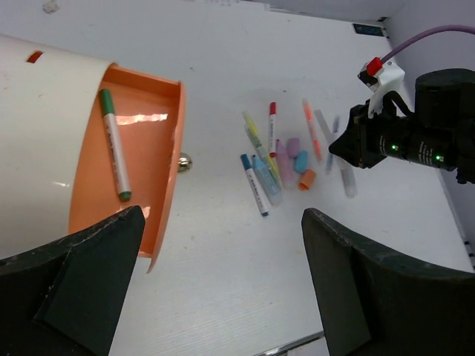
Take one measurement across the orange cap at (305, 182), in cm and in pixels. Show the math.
Actual size ≈ 4.5 cm
Opposite edges: (302, 190), (312, 170)
Apparent size = √((312 - 302)² + (190 - 170)²) = 22 px
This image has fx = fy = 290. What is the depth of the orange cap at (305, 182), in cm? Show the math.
Distance = focal length · actual size / apparent size = 290 · 4.5 / 22 = 59.3 cm
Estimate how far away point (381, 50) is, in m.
0.79
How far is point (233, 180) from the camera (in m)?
0.54
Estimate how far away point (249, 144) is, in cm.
57.1
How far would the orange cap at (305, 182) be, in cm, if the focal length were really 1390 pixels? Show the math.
Distance = focal length · actual size / apparent size = 1390 · 4.5 / 22 = 284.3 cm
